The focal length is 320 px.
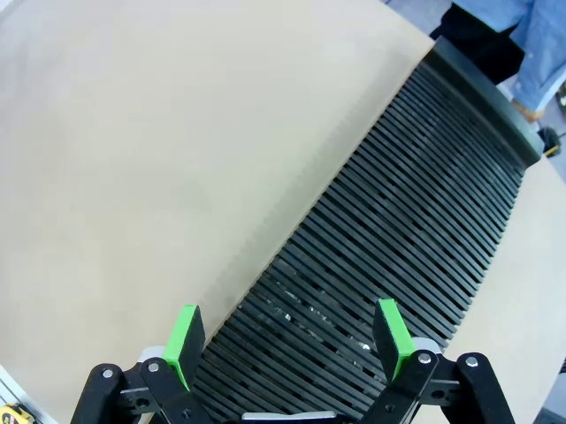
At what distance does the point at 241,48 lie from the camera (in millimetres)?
287

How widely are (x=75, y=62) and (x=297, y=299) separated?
1.067 ft

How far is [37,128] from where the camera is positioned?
0.243 meters

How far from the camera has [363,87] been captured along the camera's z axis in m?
0.299

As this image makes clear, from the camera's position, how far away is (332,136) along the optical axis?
28.4cm

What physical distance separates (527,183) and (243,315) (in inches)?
14.27

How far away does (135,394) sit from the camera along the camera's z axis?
87 millimetres

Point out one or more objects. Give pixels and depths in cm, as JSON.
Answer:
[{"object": "black slotted rack", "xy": [398, 221], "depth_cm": 25.9}]

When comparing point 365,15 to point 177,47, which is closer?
point 177,47

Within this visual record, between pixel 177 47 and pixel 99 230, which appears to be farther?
pixel 177 47

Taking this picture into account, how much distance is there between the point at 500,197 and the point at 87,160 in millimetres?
408

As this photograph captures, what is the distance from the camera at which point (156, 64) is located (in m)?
0.272

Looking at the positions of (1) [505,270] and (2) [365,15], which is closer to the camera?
(1) [505,270]

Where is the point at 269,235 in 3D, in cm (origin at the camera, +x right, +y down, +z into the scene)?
(-1.2, 1.4, 26.2)

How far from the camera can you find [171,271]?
24.6 centimetres

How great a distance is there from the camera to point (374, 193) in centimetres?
25.8

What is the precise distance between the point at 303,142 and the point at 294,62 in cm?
8.9

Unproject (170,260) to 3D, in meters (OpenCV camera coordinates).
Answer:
(-0.092, 0.034, 0.247)
